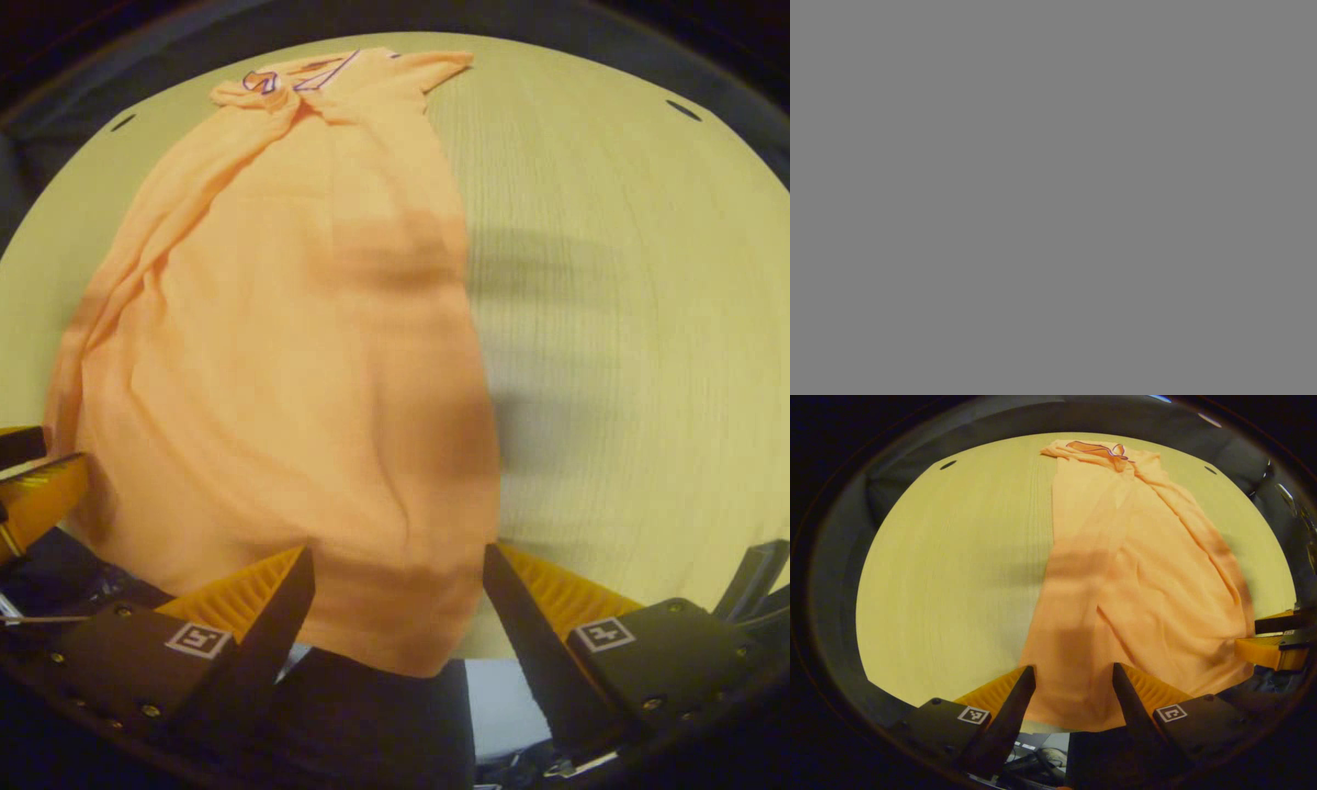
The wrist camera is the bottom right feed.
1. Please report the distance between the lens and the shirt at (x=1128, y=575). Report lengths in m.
0.162 m
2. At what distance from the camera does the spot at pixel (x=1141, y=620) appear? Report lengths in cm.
15.0 cm
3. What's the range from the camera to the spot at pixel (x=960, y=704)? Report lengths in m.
0.071 m
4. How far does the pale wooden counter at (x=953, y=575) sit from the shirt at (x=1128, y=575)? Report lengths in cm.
19.5 cm
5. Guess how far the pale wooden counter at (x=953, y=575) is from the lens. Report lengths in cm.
18.4 cm
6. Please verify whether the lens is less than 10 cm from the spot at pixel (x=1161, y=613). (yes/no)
No
